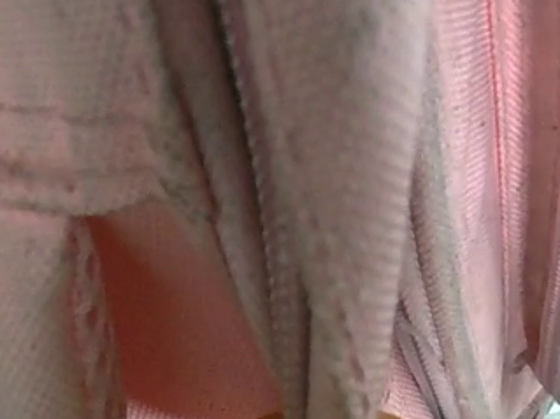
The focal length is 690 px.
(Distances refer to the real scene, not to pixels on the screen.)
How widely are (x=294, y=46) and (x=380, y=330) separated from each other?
27mm

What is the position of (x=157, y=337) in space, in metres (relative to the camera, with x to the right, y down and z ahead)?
(-0.015, 0.016, 0.085)

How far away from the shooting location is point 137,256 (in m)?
0.077

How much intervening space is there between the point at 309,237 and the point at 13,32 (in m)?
0.033

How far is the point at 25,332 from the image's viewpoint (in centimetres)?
6.9

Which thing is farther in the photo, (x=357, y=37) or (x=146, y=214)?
(x=146, y=214)

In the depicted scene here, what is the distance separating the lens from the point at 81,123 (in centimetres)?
6.4

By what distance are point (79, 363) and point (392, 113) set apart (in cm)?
4.1

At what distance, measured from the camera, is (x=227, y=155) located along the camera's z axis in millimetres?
62

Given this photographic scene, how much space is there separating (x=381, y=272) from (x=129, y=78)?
28mm

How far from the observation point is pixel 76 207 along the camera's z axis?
0.219 feet

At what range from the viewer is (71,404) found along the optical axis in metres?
0.071

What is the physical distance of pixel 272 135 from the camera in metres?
0.058

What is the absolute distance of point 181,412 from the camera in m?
0.092

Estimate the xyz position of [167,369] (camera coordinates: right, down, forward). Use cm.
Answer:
(-1.4, 2.0, 8.8)

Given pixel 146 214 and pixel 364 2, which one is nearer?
pixel 364 2

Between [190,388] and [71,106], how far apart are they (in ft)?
0.138

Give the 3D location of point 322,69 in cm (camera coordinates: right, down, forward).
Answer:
(0.3, -1.1, 5.4)

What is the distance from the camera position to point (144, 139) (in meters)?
0.064
